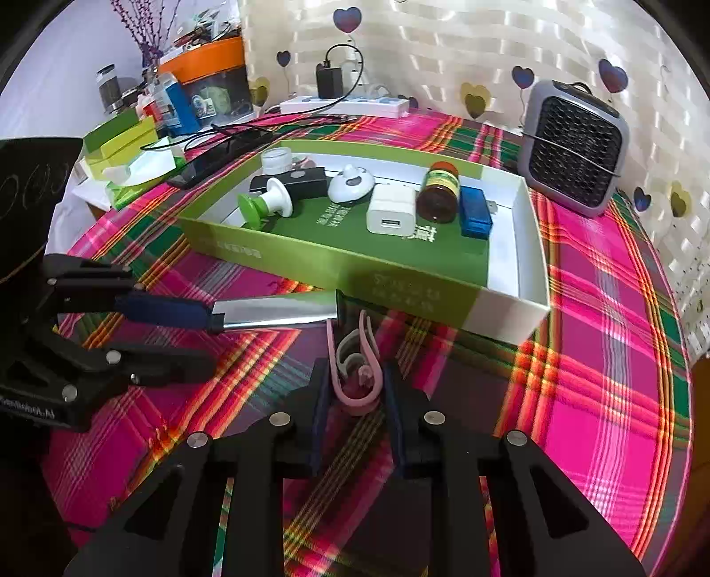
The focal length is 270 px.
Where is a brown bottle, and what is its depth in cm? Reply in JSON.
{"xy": [437, 201], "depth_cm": 17.9}
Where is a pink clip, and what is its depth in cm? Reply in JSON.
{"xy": [371, 371], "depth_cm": 11.4}
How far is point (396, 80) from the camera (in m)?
0.411
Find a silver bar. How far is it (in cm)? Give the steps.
Pixel: (294, 309)
Edges: (276, 295), (279, 328)
Apparent size = √((279 - 276)² + (328 - 295)²) = 33 px
Actual size ≈ 1.8 cm
Depth = focal length × actual size / apparent size = 270 × 1.8 / 33 = 14.7 cm
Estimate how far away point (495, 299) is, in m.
0.111
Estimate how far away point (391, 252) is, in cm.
17.6
